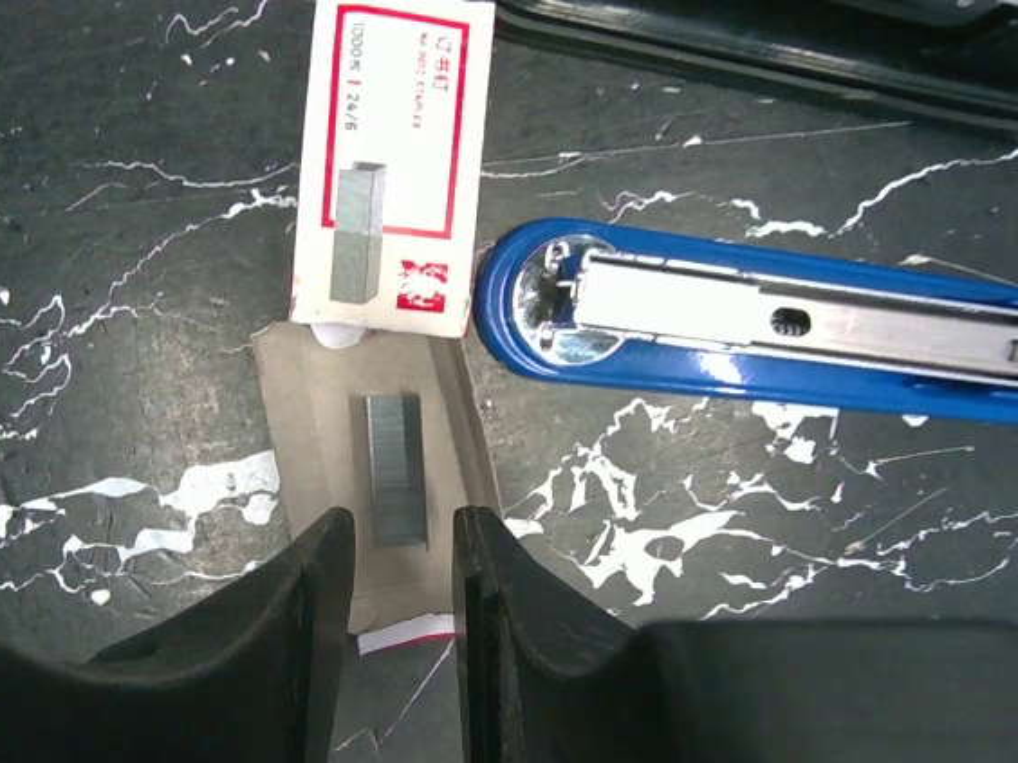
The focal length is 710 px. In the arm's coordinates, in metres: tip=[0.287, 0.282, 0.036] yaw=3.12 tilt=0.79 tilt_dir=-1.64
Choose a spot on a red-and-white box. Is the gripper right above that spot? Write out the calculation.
Red-and-white box: pixel (397, 76)
Going straight down, the gripper lands at: (401, 505)
Gap right in the image: about -0.001 m
Gap up in the image: about 0.089 m
Image right, in the arm's axes = (cos(yaw), sin(yaw)) = (cos(3.12), sin(3.12)) = (-1.000, 0.022)
Image up, in the arm's axes = (-sin(yaw), cos(yaw)) = (-0.022, -1.000)
Move = gap right * image right + gap up * image up = -0.001 * (-1.000, 0.022) + 0.089 * (-0.022, -1.000) = (-0.001, -0.089) m
Target = tip + move = (0.287, 0.282) + (-0.001, -0.089) = (0.286, 0.193) m
Length of the move = sqrt((-0.001)^2 + (-0.089)^2) = 0.089 m
Lined up (within 0.02 m)? 0.089 >= 0.02, so no
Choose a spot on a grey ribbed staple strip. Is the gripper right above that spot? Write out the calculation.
Grey ribbed staple strip: pixel (394, 415)
Going straight down, the gripper lands at: (401, 505)
Gap right in the image: about -0.001 m
Gap up in the image: about 0.020 m
Image right, in the arm's axes = (cos(yaw), sin(yaw)) = (cos(3.12), sin(3.12)) = (-1.000, 0.022)
Image up, in the arm's axes = (-sin(yaw), cos(yaw)) = (-0.022, -1.000)
Move = gap right * image right + gap up * image up = -0.001 * (-1.000, 0.022) + 0.020 * (-0.022, -1.000) = (0.001, -0.020) m
Target = tip + move = (0.287, 0.282) + (0.001, -0.020) = (0.288, 0.262) m
Length of the move = sqrt(0.001^2 + (-0.020)^2) = 0.02002 m
Lined up (within 0.02 m)? 0.02002 >= 0.02, so no
